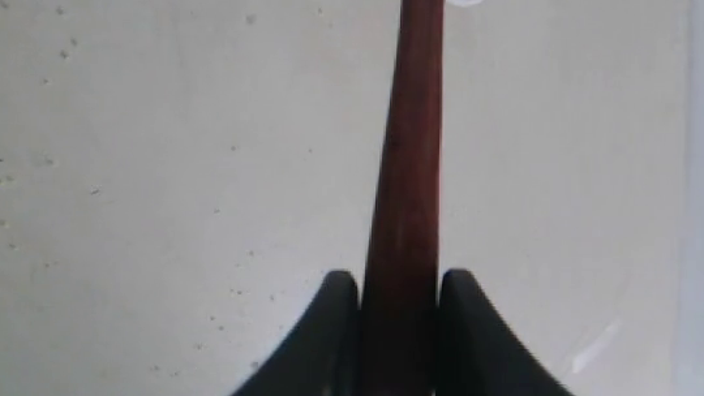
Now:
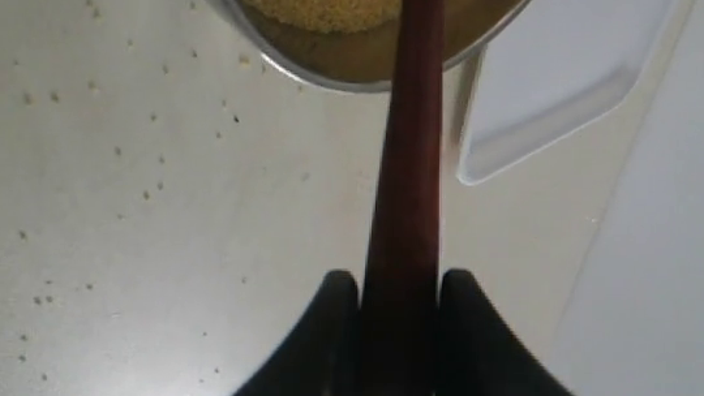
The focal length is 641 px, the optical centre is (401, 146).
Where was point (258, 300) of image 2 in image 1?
[267, 170]
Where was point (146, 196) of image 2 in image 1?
[63, 55]
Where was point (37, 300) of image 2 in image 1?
[1, 182]
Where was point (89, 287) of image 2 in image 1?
[53, 165]
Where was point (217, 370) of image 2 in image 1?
[258, 254]
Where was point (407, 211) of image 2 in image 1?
moved
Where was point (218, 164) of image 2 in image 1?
[132, 12]
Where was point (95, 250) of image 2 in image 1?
[37, 122]
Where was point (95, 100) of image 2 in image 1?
out of view
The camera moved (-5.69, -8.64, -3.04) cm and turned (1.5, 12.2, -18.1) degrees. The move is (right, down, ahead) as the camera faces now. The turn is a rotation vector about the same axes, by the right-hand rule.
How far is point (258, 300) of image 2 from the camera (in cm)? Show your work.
Same point in image 1: (267, 170)
Lens distortion: small
Corrected for the turn = (267, 170) rotated by (-1.5, -12.2, 18.1) degrees = (114, 120)
Parallax in y = 120 - 300 = -180 px
Pixels from centre = 120 - 146 = -26 px
Depth = (focal length · move down - pixels from centre · move ahead) / parallax = (641 · (-8.64) - (-26) · (-3.04)) / (-180) = (-5538.24 - 79.04) / (-180) = -5617.28 / (-180) = 31.2 cm
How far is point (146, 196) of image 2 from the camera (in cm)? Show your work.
Same point in image 1: (63, 55)
Lens distortion: small
Corrected for the turn = (63, 55) rotated by (-1.5, -12.2, 18.1) degrees = (-79, -78)
Parallax in y = -78 - 196 = -274 px
Pixels from centre = -78 - 146 = -224 px
Depth = (focal length · move down - pixels from centre · move ahead) / parallax = (641 · (-8.64) - (-224) · (-3.04)) / (-274) = (-5538.24 - 680.96) / (-274) = -6219.2 / (-274) = 22.7 cm
